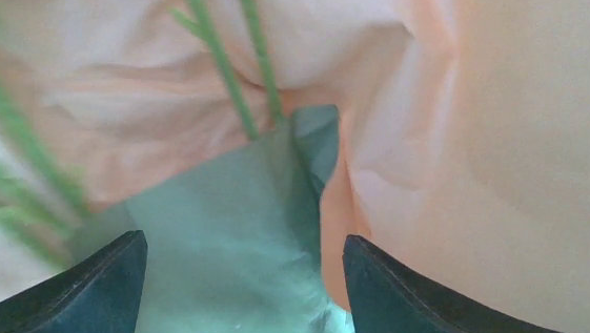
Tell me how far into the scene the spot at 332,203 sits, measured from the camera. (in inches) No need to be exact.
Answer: 9 in
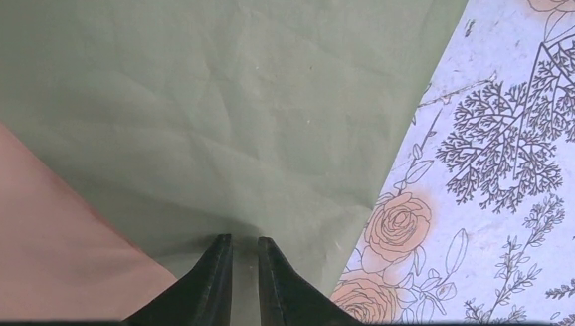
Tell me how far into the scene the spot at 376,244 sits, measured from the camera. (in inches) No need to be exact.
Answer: 7 in
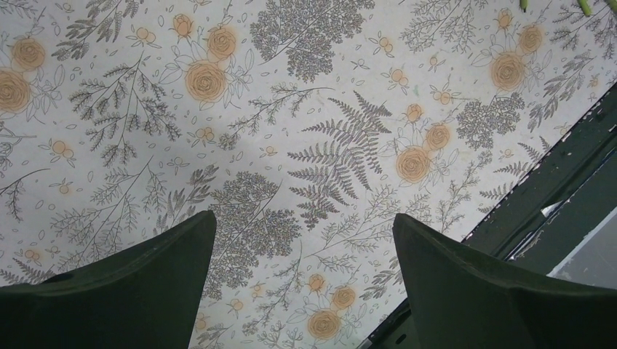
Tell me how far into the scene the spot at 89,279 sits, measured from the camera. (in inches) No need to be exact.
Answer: 3 in
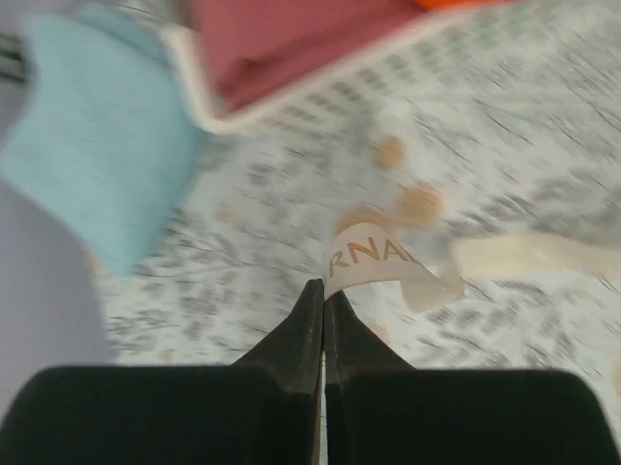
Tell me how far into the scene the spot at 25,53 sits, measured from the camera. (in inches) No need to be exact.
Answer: 16 in
